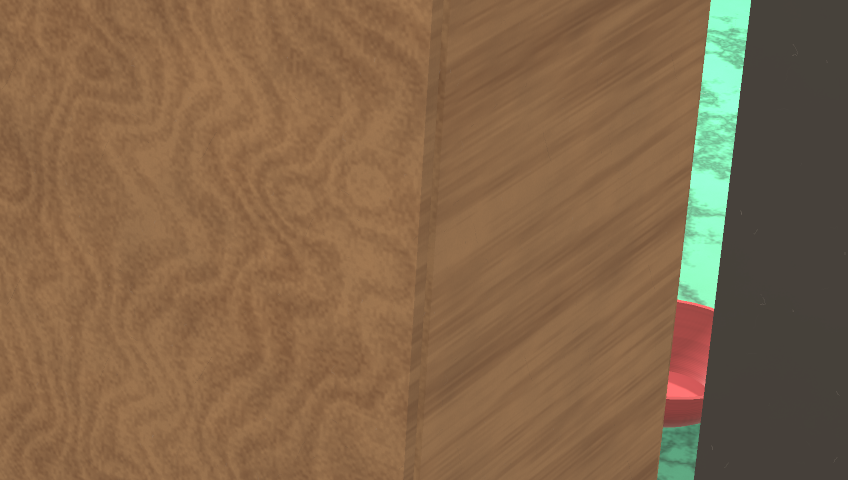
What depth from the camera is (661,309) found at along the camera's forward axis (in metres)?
1.452

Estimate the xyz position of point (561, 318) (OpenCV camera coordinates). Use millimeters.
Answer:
(67, 38, 1353)

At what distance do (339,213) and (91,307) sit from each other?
0.174 meters

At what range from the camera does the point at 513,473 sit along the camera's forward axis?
1362 millimetres

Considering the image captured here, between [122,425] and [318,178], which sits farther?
[122,425]

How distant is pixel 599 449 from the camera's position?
4.725 ft

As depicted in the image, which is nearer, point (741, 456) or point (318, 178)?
point (318, 178)

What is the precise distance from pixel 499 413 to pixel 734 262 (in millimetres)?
133

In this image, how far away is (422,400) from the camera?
126.0cm

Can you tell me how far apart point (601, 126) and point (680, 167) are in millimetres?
104

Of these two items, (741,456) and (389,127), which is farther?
(741,456)

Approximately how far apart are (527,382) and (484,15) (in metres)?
0.223

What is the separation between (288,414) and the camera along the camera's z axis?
130.0 cm

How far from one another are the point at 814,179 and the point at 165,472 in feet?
1.131

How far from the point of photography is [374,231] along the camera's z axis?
4.028 ft

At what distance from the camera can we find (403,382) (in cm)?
125.1

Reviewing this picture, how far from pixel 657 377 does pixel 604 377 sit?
0.066 meters

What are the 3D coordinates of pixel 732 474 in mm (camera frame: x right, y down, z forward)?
(152, 116, 1380)

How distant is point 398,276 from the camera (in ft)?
4.033

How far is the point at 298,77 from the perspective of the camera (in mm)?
1220

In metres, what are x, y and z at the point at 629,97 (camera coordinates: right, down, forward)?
(0.099, -0.068, 1.341)
